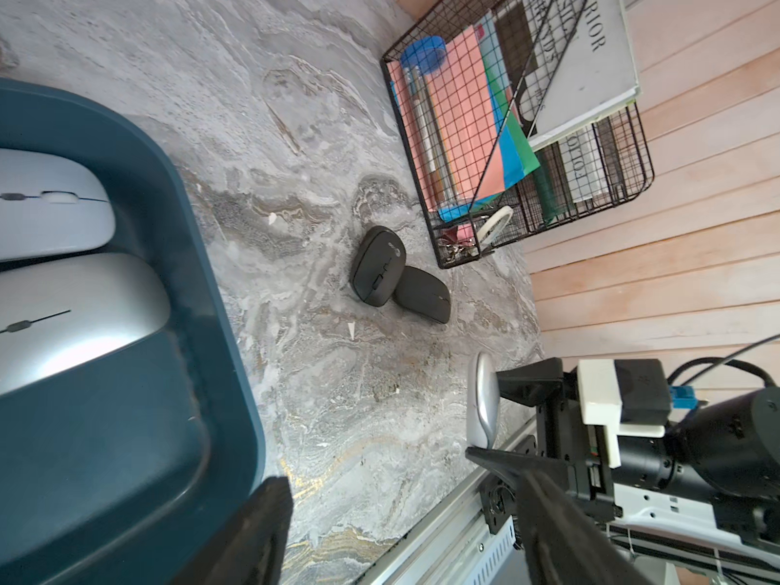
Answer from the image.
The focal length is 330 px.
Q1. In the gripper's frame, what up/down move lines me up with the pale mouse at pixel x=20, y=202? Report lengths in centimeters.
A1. 5.2 cm up

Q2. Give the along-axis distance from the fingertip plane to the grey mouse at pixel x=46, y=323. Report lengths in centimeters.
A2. 9.0 cm

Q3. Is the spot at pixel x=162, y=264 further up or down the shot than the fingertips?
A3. up

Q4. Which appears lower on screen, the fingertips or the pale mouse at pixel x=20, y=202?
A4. the fingertips

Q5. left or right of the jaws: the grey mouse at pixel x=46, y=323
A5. left

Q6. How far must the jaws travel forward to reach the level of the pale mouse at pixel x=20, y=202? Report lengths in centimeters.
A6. 11.8 cm

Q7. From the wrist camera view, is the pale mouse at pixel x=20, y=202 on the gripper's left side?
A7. yep

